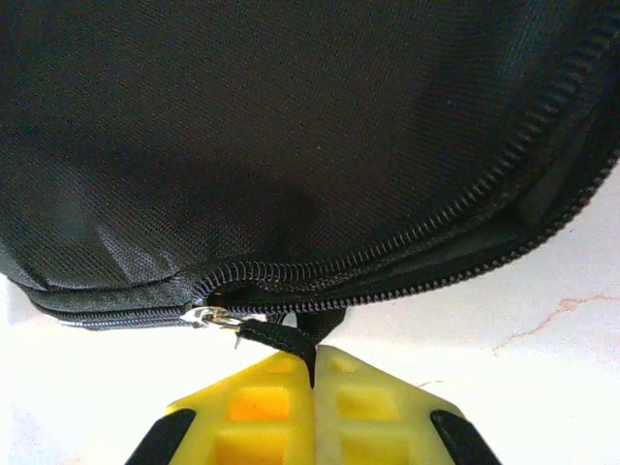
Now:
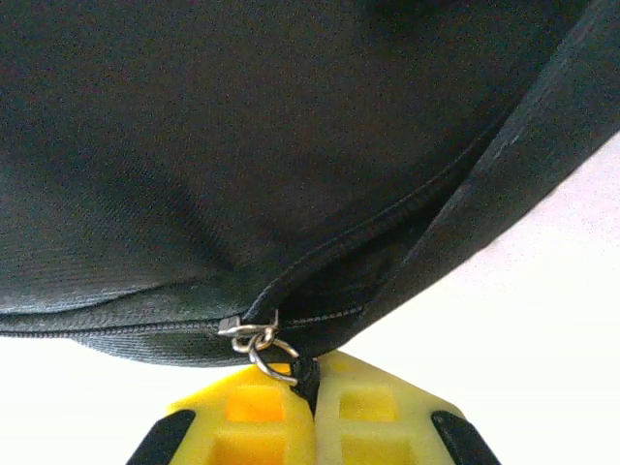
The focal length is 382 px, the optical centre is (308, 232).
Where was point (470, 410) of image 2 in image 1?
[401, 366]
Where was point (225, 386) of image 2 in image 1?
on the gripper
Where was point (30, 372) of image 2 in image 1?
[66, 445]
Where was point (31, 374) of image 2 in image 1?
[67, 447]
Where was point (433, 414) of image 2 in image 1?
on the gripper
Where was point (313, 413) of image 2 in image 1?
on the gripper
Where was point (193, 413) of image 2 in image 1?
on the gripper
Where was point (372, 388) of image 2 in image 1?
on the gripper
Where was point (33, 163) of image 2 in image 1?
out of view
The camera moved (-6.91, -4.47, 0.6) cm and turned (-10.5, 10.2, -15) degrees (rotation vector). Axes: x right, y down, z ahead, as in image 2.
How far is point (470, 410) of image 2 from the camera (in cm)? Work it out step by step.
Same point in image 1: (401, 366)
Lens distortion: small
Without the rotation = (401, 366) rotated by (10.5, -10.2, 15) degrees = (303, 300)
Shift in x = 303 - 470 = -167 px
Pixels from centre = 303 - 308 = -5 px
Depth = (focal length × move right - pixels from centre × move ahead) / shift = (382 × (-6.91) - (-5) × 0.6) / (-167) = (-2639.62 - (-3)) / (-167) = -2636.62 / (-167) = 15.8 cm
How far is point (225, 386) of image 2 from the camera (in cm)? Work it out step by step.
Same point in image 1: it moves with the camera, so can't triangulate
Estimated depth ≈ 7.2 cm
